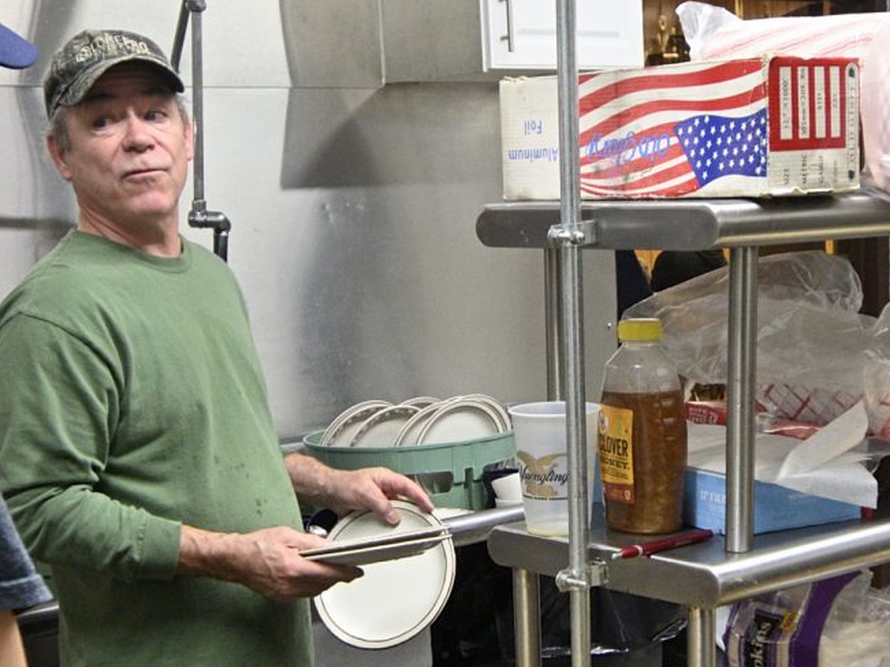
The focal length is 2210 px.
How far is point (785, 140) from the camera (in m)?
1.769
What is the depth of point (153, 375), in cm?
275.7
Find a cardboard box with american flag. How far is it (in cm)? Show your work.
Pixel: (691, 129)
Edge pixels: (501, 140), (856, 122)
Apparent span = √((856 − 501)² + (140 − 122)²) = 355 px
Actual span ≈ 28.7 cm
Distance = focal length × actual span / apparent span = 2210 × 28.7 / 355 = 178.7 cm
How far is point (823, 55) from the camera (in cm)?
179.2
